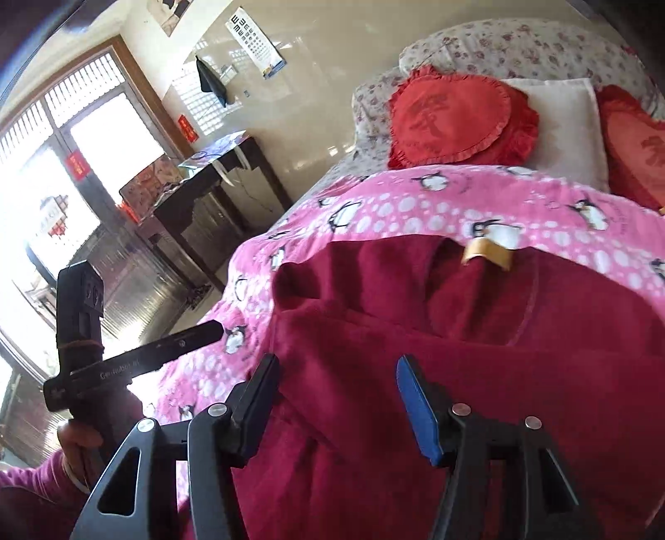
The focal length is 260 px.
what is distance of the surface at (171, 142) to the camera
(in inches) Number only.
63.7

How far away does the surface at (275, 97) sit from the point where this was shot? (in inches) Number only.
43.3

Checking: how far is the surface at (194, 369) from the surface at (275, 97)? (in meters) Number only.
1.448

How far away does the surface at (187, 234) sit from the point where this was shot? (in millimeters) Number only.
1972

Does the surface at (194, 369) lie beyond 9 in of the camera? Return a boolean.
True

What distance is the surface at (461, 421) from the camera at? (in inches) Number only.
2.6

